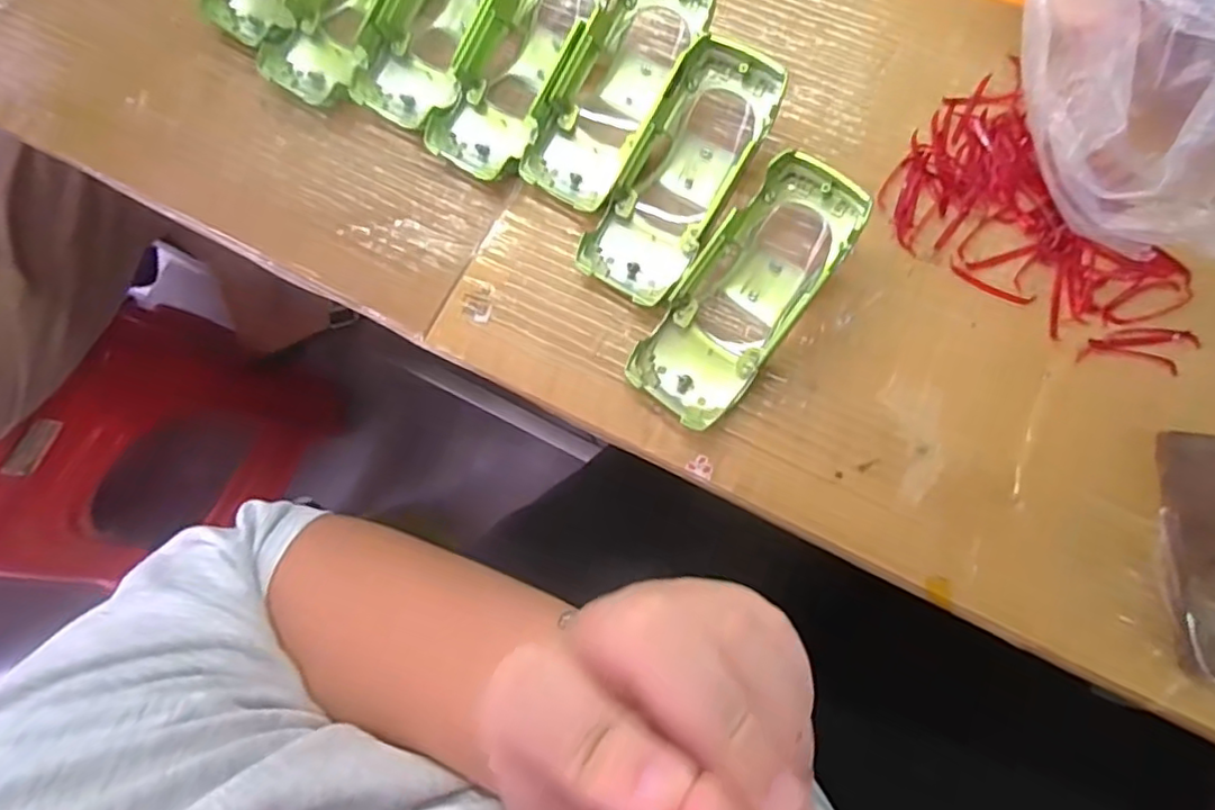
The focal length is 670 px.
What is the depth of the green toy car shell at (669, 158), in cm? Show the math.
Opposite edges: (753, 50), (616, 290)
True size ≈ 14.0 cm
Size in pixels = √((753 - 616)² + (290 - 50)²) = 276 px
Depth = focal length × true size / size in pixels = 670 × 14.0 / 276 = 34.0 cm
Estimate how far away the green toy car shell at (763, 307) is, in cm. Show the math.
Opposite edges: (835, 170), (662, 406)
True size ≈ 14.0 cm
Size in pixels = √((835 - 662)² + (406 - 170)²) = 293 px
Depth = focal length × true size / size in pixels = 670 × 14.0 / 293 = 32.0 cm
